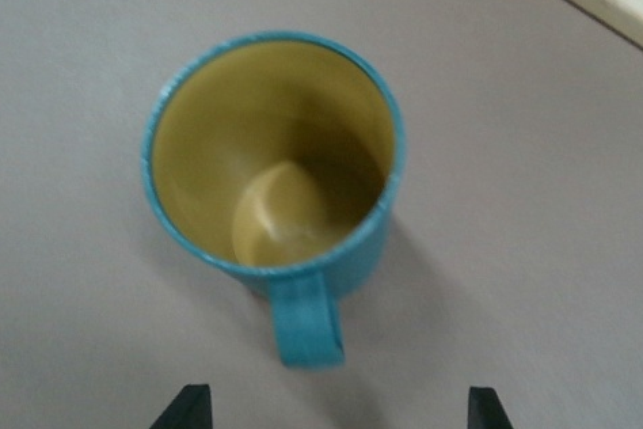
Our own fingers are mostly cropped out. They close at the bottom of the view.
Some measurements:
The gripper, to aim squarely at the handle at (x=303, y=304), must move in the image up.
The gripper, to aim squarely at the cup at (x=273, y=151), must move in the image up.
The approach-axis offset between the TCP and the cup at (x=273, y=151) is 8.7 cm.
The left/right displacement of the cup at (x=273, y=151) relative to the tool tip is 3.5 cm left.
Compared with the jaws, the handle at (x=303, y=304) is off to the left.
